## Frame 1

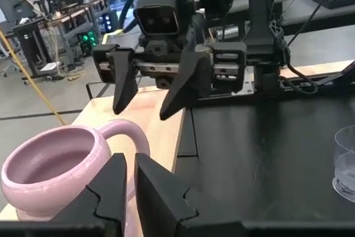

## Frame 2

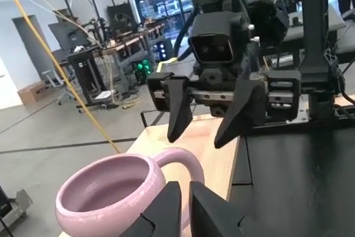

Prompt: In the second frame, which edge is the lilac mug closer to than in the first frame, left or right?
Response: Right.

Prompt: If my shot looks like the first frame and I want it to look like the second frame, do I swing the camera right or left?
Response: Left.

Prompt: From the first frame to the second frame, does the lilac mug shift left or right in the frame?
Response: Right.

